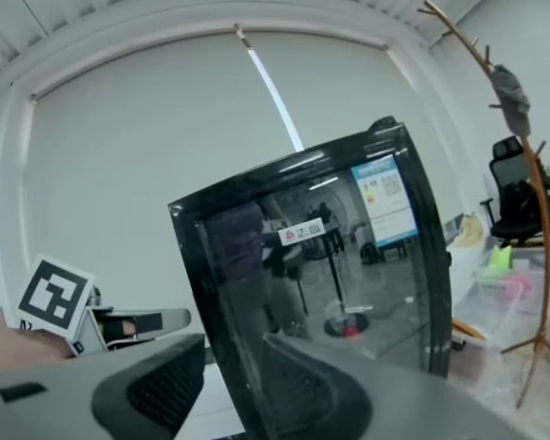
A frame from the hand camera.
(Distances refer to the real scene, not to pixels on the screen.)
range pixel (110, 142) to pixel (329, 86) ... 151.8 cm
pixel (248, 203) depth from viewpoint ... 25.8 cm
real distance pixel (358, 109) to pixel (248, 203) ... 150.2 cm
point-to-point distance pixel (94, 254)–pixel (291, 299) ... 102.0 cm
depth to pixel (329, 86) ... 128.5 cm
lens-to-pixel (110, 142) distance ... 77.7 cm
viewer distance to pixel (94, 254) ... 66.6 cm
